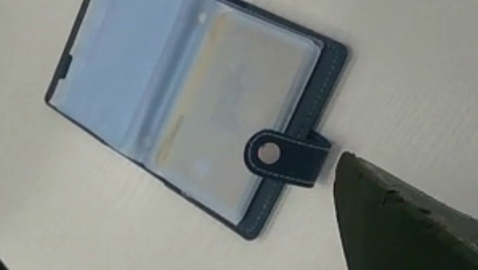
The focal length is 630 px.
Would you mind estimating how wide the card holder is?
~10.1 centimetres
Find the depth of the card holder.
~32.1 centimetres
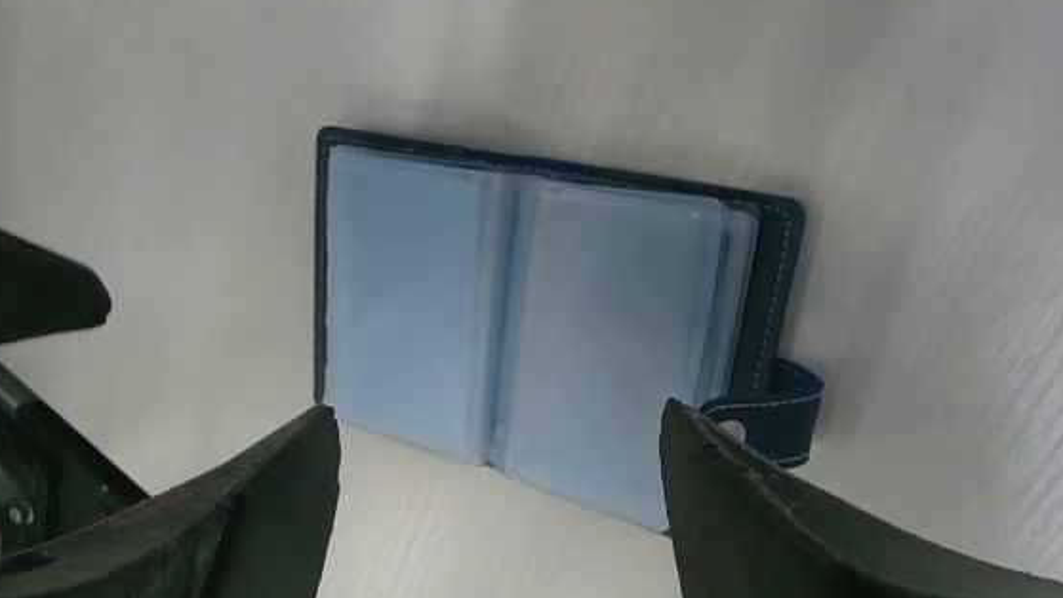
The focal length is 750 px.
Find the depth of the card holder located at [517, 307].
~22.7 centimetres
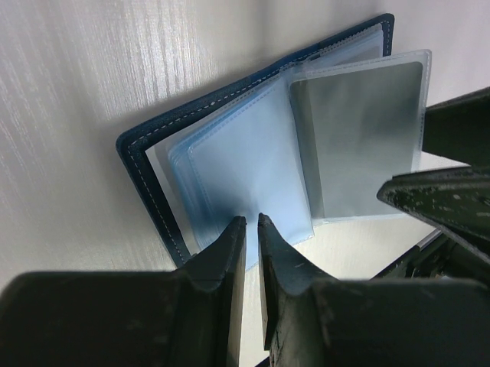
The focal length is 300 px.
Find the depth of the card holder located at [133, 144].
~10.3 centimetres
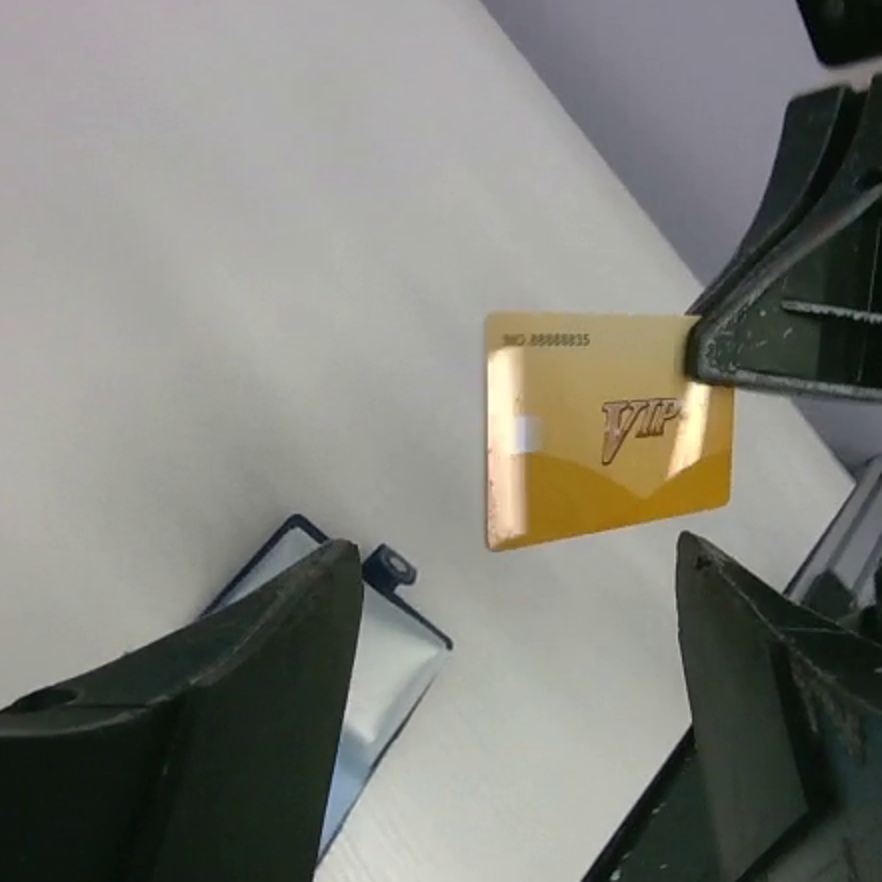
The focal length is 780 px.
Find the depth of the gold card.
~19.1 centimetres
